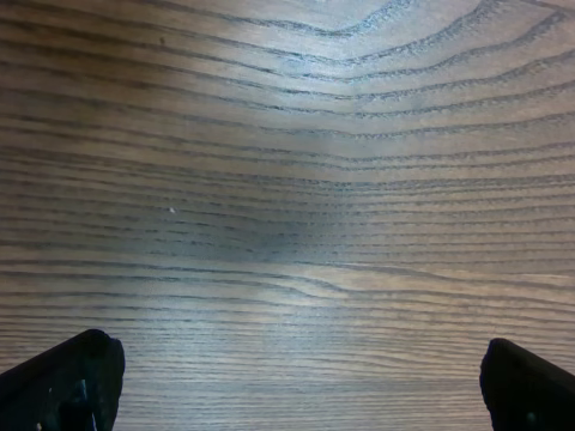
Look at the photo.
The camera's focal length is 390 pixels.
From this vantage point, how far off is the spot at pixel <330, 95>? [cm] about 15.0 centimetres
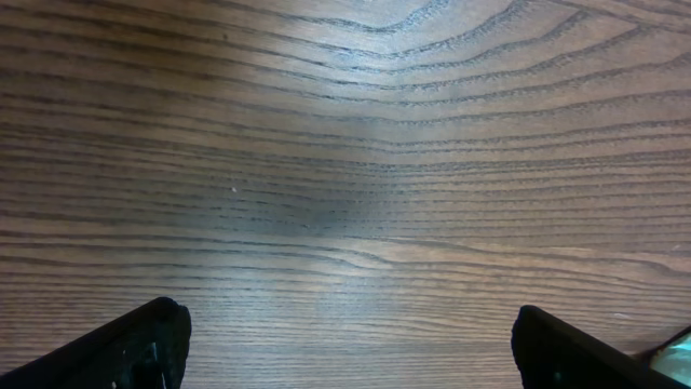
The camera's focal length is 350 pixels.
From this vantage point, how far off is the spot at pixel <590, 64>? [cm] about 16.4 centimetres
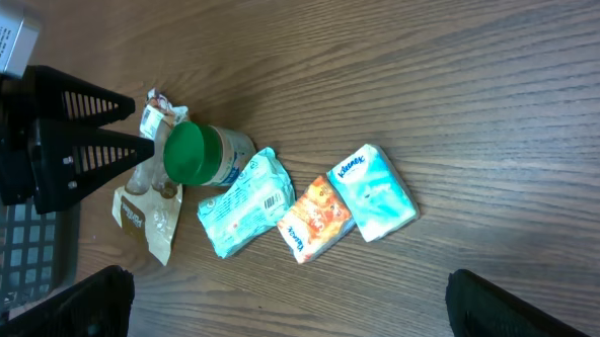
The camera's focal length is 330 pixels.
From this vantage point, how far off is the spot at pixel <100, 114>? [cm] about 30.7 centimetres
